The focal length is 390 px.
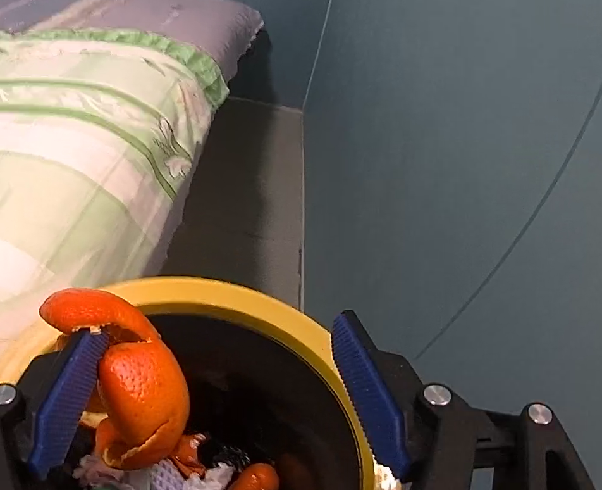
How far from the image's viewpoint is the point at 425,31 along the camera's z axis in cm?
48.8

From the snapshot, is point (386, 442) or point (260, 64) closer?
point (386, 442)

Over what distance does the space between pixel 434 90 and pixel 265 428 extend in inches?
17.28

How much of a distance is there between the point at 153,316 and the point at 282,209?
0.967 metres

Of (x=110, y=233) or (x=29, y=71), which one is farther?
(x=29, y=71)

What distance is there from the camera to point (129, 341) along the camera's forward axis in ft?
0.367

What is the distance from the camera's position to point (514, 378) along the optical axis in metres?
0.244

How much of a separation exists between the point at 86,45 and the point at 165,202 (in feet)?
1.382

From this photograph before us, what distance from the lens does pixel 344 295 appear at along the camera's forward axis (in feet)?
2.271

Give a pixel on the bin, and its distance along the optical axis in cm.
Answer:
[290,426], 32.0 cm

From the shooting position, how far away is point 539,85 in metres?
0.256

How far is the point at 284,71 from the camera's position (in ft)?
5.280

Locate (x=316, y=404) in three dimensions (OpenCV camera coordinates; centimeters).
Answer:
(1.6, 12.3, 28.4)

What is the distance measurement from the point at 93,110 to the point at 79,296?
0.434 metres

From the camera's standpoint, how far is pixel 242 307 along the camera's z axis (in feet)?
0.915

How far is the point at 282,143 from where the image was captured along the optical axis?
1509 mm

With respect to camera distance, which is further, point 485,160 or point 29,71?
point 29,71

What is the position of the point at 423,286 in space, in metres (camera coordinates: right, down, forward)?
(0.139, 0.047, 0.421)
